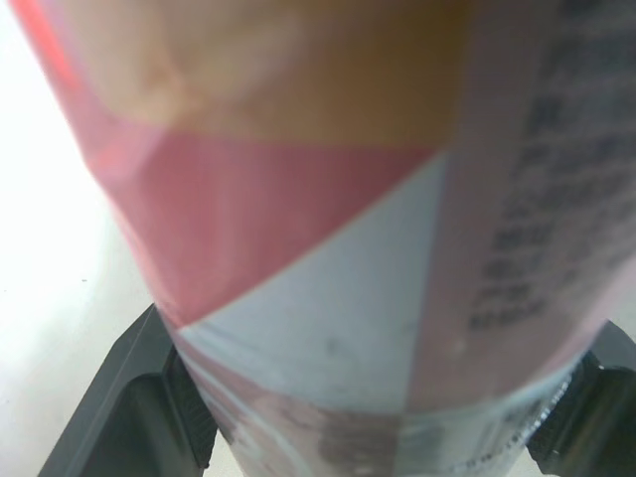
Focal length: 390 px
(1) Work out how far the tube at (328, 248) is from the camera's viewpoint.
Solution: 4.7 centimetres
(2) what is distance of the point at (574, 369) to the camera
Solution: 6.2 centimetres
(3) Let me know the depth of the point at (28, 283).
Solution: 14.4 centimetres
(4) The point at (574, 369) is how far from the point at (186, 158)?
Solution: 6.6 centimetres
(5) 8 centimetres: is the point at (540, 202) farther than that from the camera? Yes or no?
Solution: no
